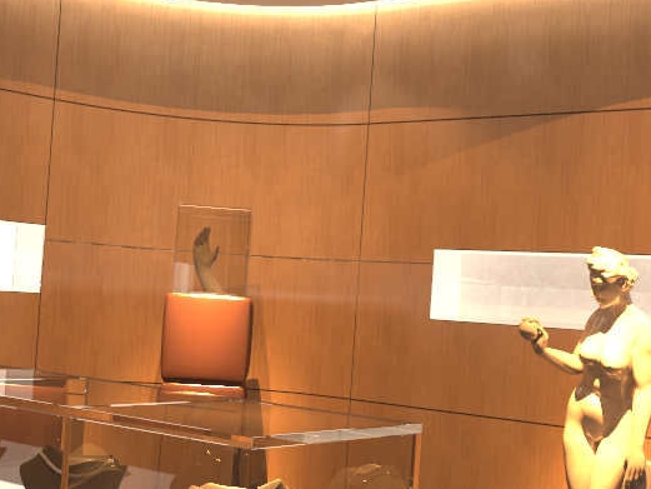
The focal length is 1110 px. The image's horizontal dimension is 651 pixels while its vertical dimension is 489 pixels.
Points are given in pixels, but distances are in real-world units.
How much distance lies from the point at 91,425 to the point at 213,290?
368cm

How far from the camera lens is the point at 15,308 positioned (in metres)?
6.59

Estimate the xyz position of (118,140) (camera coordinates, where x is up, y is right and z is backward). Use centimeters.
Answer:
(63, -127, -695)

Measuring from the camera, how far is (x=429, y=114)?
21.2ft

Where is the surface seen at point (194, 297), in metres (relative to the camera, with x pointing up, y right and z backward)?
(-0.29, -0.72, -6.19)

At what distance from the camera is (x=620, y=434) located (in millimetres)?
4895

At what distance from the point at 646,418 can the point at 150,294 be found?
338 centimetres

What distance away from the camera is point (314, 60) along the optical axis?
6977 millimetres

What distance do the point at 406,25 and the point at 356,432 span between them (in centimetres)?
448

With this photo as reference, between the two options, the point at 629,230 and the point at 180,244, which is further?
the point at 180,244

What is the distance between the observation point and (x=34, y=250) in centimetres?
667

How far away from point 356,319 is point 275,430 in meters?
4.31

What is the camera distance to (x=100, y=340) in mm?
6875

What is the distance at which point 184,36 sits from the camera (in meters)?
7.08

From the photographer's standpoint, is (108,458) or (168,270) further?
(168,270)

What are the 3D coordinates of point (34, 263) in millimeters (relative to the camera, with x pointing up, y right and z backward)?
(-114, -1705, -6672)

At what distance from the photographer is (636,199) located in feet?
18.3

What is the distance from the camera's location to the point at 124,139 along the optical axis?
22.9ft

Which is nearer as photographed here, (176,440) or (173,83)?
(176,440)

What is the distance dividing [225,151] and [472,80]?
5.56 ft

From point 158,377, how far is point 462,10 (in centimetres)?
290

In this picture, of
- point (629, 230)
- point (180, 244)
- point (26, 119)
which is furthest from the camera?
point (26, 119)

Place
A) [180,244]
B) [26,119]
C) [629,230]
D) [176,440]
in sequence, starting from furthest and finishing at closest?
[26,119] → [180,244] → [629,230] → [176,440]
